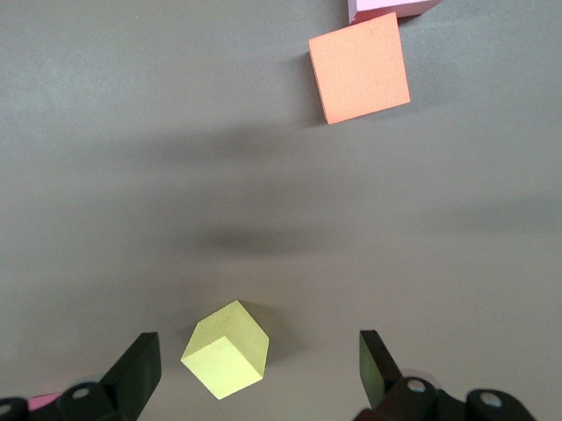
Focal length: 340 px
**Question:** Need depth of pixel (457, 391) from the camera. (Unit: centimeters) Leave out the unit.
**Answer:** 40

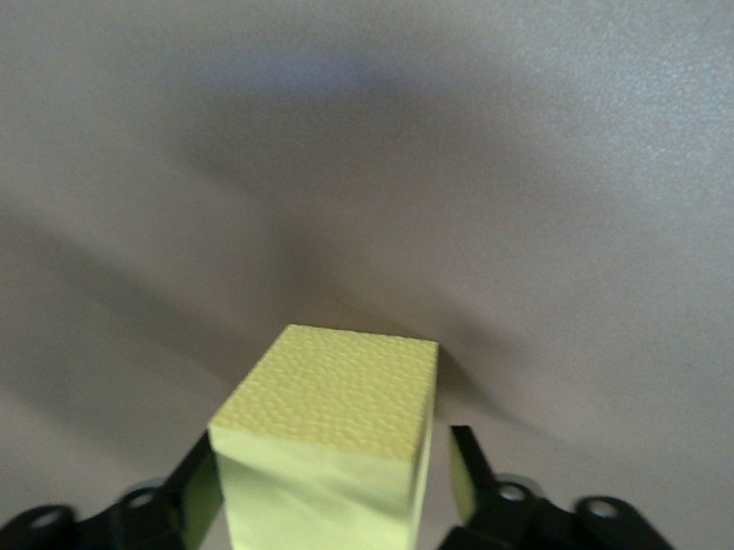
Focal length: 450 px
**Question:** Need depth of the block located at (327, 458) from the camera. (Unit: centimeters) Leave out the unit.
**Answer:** 12

